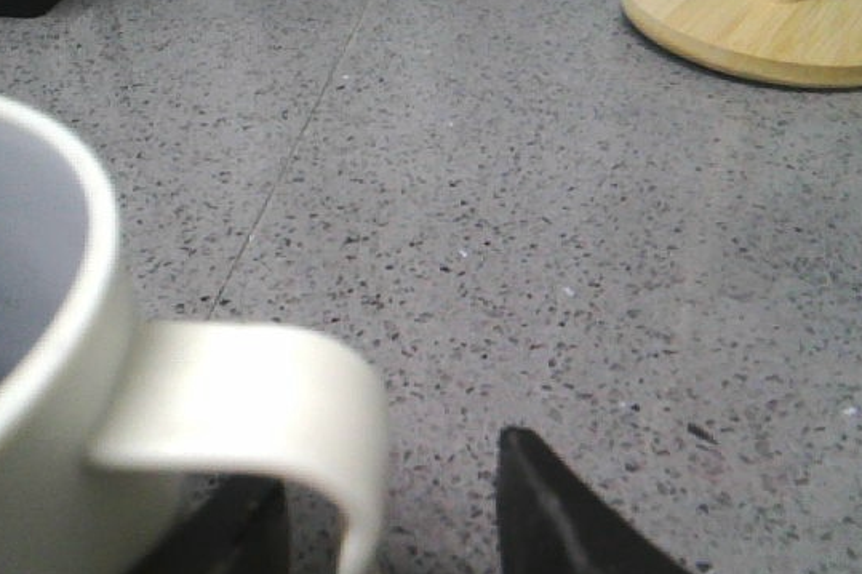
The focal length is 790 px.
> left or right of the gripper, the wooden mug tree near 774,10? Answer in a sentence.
In the photo, the wooden mug tree near 774,10 is found to the right of the gripper.
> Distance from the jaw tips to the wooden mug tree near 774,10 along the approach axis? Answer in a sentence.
Along the tool axis, the wooden mug tree near 774,10 sits beyond the tool tip by 24.0 cm.
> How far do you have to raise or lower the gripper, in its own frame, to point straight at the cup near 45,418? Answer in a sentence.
Measured in the wrist cam image, the cup near 45,418's vertical distance from the end effector's aim line is 3.9 cm up.
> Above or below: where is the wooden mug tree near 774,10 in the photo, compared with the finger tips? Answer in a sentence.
In the photo, the wooden mug tree near 774,10 is above the finger tips.
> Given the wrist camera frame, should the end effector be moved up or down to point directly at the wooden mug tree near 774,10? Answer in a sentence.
To point straight at the wooden mug tree near 774,10, the robot's hand shifts in its camera picture up.
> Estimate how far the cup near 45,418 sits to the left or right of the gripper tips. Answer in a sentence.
To line the gripper up with the cup near 45,418, it needs to move 2.9 cm left.
